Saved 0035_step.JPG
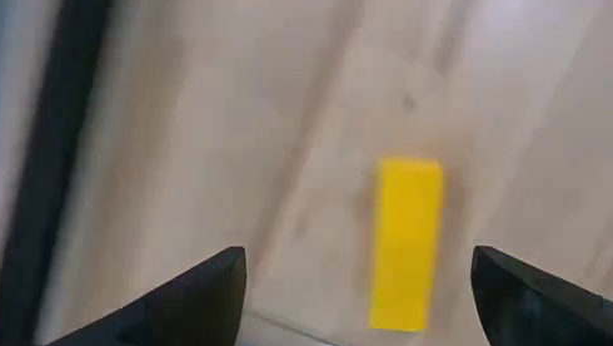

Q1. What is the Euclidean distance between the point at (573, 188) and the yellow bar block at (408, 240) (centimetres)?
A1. 7.9

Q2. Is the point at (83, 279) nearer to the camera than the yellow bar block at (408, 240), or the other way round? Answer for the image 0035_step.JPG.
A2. yellow bar block at (408, 240)

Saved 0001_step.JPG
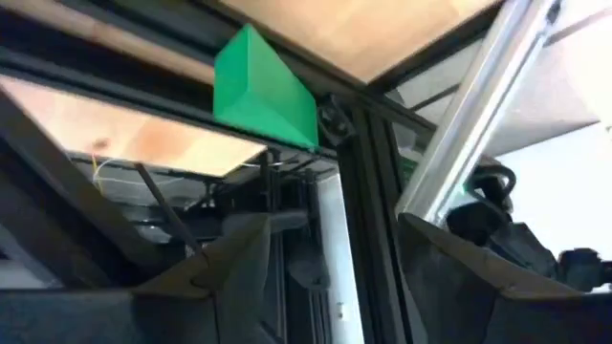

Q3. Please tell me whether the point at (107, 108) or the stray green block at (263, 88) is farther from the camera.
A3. point at (107, 108)

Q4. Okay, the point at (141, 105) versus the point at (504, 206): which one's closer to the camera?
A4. point at (141, 105)

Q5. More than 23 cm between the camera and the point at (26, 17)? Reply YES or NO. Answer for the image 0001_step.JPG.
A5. NO

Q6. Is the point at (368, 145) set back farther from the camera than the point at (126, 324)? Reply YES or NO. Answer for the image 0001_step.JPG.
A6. YES

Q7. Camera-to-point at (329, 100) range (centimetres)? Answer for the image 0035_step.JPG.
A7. 18.1

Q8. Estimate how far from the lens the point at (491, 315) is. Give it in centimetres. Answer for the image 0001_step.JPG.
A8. 6.1

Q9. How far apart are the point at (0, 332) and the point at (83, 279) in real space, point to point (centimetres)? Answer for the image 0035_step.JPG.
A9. 5.2

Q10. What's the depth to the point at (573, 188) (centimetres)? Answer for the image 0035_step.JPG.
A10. 17.3

